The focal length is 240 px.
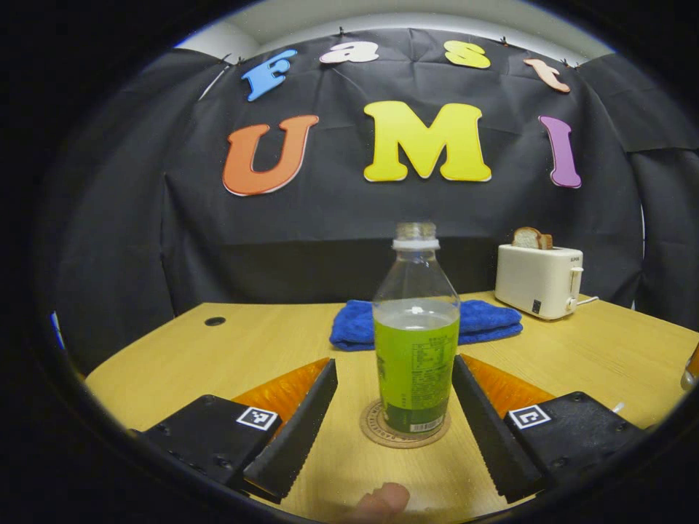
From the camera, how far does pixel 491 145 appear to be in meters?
0.473

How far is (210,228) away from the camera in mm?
569

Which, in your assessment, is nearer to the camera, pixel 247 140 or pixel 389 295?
pixel 389 295

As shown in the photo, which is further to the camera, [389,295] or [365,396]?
[365,396]

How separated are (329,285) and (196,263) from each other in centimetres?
42.4

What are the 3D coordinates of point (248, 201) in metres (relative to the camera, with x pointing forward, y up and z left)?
(0.554, 0.178, 0.270)

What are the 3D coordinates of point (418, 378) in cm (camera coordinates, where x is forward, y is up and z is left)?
(12.0, -8.0, -3.9)

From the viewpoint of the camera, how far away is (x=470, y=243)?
0.509 meters

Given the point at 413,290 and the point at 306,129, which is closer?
the point at 413,290

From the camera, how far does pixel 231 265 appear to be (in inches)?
22.61

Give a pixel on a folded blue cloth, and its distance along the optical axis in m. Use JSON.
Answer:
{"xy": [486, 322], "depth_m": 0.312}

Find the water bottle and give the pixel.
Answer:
(416, 349)

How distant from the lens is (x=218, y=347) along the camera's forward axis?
1.096ft

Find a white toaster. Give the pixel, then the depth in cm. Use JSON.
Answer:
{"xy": [540, 279], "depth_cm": 33.9}

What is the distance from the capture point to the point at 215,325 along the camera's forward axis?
1.404 feet

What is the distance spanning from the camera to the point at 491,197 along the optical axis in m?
0.491

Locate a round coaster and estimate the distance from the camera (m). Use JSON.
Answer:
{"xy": [397, 440], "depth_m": 0.145}

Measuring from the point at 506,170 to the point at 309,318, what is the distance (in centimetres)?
64.9

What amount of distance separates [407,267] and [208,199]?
0.659 meters

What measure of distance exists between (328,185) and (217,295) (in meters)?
0.463

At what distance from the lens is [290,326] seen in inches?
17.10
